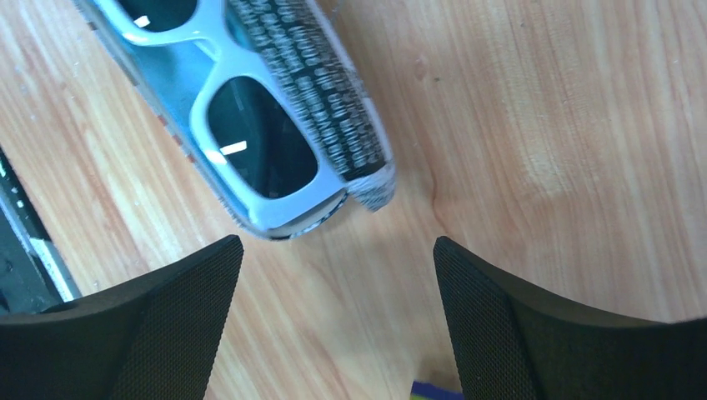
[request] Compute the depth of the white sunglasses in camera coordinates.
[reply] 13.7 centimetres
